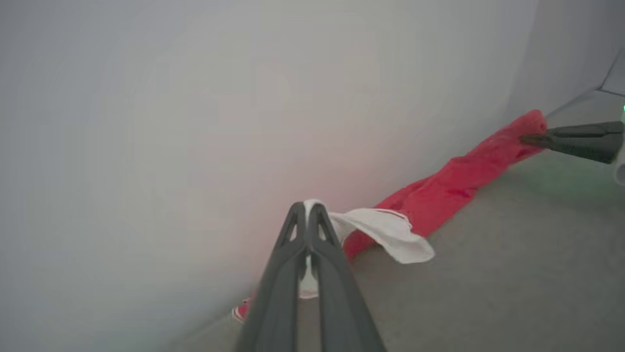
Input: Work out how far point column 573, row 280 is from the camera's viewpoint. Answer in cm. Answer in JSON.
Output: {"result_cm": 18.1}
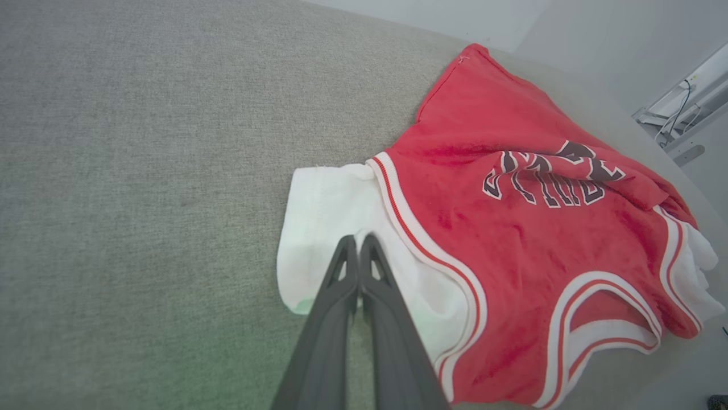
Input: Work out how far the garment at column 512, row 228 is from the camera's viewpoint. Answer in cm. Answer in JSON.
Output: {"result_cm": 17.7}
